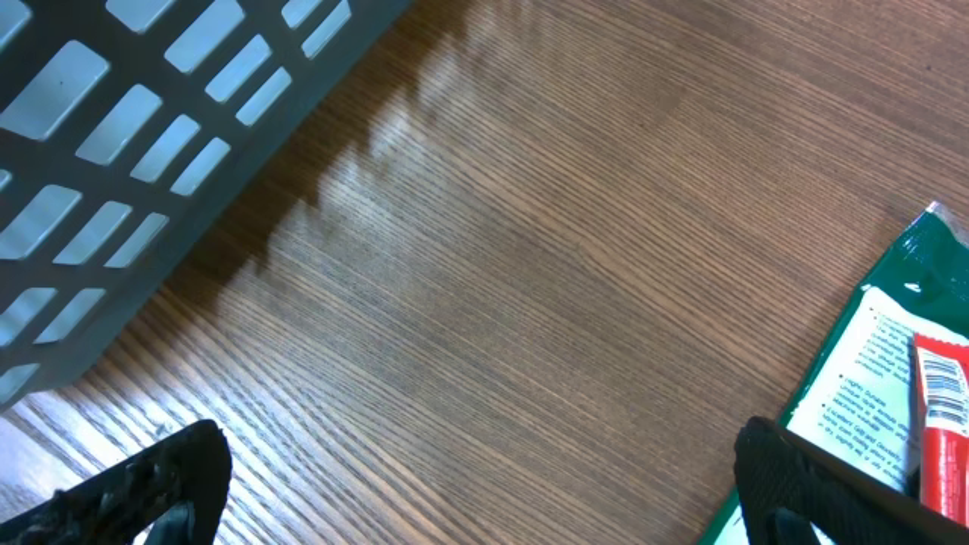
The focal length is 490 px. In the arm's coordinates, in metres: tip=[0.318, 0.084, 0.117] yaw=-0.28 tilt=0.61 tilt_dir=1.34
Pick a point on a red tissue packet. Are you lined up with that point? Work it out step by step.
Red tissue packet: pixel (940, 356)
Where the gripper would land if lowered vertically: (495, 392)
Gap right in the picture ~ 0.190 m
Gap up in the picture ~ 0.017 m
Picture right, in the arm's axes = (cos(yaw), sin(yaw)) = (cos(-0.28), sin(-0.28)) = (0.961, -0.276)
Picture up, in the arm's axes = (-sin(yaw), cos(yaw)) = (0.276, 0.961)
Move = gap right * picture right + gap up * picture up = 0.190 * (0.961, -0.276) + 0.017 * (0.276, 0.961) = (0.187, -0.036) m
Goal = tip + move = (0.318, 0.084) + (0.187, -0.036) = (0.505, 0.048) m
Length of the move = sqrt(0.187**2 + (-0.036)**2) = 0.190 m
Lined up (within 0.02 m)? 0.190 >= 0.02, so no
